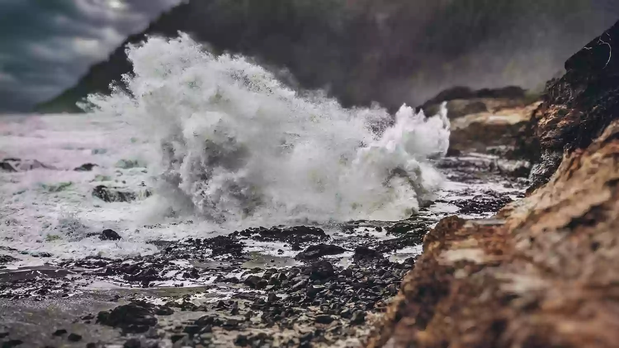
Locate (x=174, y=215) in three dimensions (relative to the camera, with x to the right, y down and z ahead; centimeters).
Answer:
(-234, 71, 693)

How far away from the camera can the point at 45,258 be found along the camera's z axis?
4.77 m

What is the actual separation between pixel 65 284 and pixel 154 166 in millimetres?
3926

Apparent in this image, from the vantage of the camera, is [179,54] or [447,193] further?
[447,193]

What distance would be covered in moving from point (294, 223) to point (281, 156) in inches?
68.8

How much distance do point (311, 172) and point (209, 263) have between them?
140 inches

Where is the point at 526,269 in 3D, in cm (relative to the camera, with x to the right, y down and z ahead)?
(85, 37, 156)

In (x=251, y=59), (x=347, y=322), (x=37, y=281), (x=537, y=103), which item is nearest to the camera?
(x=347, y=322)

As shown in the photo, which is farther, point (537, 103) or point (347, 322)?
point (537, 103)

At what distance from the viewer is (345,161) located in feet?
27.9

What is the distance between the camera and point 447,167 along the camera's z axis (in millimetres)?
15570

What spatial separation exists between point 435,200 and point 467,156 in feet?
34.1

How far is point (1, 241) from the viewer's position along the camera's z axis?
5523 mm

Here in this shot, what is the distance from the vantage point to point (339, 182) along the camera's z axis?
7805 millimetres

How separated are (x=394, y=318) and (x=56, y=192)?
883 centimetres

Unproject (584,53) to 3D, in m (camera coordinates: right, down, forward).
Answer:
(3.31, -1.45, 4.82)

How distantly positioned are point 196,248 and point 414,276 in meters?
3.65

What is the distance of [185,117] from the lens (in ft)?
24.1

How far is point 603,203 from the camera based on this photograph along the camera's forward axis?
5.53 feet

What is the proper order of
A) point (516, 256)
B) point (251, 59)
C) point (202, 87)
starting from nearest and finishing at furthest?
point (516, 256) < point (202, 87) < point (251, 59)

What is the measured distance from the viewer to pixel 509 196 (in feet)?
30.0

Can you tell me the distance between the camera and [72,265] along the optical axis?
450cm

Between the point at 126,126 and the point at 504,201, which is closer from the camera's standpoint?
the point at 504,201
